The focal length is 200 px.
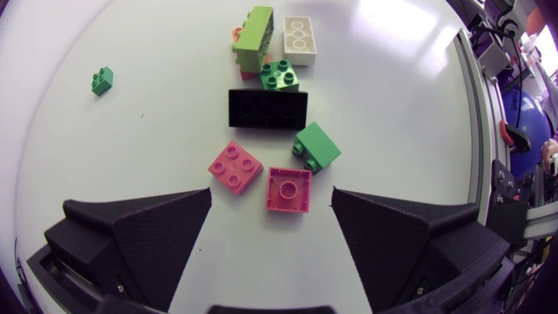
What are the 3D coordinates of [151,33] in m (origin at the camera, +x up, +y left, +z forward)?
(0.171, 0.187, 0.237)

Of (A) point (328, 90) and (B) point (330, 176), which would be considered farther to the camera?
(A) point (328, 90)

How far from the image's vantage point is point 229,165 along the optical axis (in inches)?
5.95

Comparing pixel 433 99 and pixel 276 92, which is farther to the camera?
pixel 433 99

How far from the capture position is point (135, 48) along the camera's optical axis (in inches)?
9.06

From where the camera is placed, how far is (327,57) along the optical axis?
0.663ft

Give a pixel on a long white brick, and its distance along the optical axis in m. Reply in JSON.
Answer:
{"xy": [298, 39], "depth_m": 0.185}

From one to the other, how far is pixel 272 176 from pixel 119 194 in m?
0.169

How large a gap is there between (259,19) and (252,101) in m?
0.077

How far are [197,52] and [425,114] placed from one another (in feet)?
0.924

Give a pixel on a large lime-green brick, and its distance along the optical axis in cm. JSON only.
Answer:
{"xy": [253, 35], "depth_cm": 14.6}

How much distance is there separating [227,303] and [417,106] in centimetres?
28.2

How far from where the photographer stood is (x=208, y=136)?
0.586 feet

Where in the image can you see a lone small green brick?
[102,82]

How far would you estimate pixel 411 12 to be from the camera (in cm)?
24.1

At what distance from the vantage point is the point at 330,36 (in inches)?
8.39

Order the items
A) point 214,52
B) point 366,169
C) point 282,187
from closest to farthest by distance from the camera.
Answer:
point 282,187 < point 366,169 < point 214,52

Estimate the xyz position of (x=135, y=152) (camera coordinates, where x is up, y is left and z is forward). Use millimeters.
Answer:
(-11, 144, 177)

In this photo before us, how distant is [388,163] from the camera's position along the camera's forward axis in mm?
163

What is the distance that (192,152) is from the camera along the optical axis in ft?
0.574

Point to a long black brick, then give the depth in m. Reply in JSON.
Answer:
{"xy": [267, 110], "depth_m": 0.159}

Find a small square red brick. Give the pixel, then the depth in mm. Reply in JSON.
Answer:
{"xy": [288, 189], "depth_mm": 144}

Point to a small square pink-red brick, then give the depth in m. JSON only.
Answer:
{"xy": [234, 167], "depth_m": 0.150}
